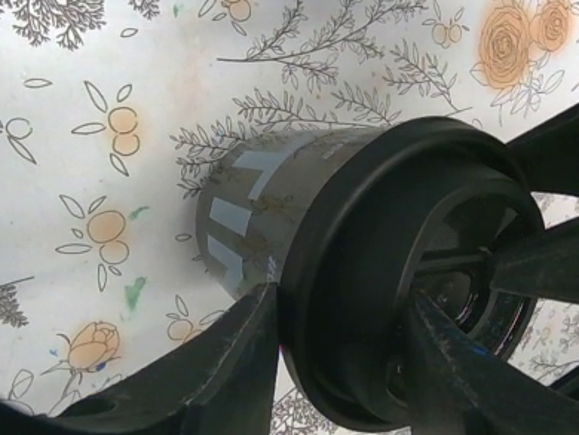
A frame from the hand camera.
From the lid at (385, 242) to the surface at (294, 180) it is 4.3 cm.
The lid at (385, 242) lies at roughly 13.0 cm from the camera.
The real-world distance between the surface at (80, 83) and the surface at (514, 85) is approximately 21.7 cm.
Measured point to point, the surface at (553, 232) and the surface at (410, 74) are 14.1 cm apart.
